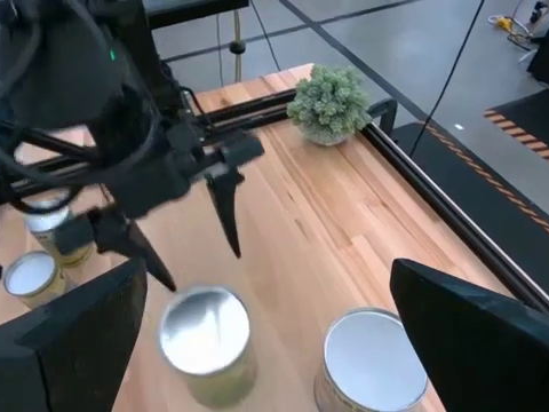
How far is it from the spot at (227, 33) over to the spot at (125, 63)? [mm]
Around 2910 mm
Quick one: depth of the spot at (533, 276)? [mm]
Around 1505 mm
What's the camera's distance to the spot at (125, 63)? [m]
Around 0.232 m
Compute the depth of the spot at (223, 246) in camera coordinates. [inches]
Around 16.4 in
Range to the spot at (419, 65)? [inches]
Around 102.9 in
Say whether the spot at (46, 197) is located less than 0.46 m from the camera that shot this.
Nope
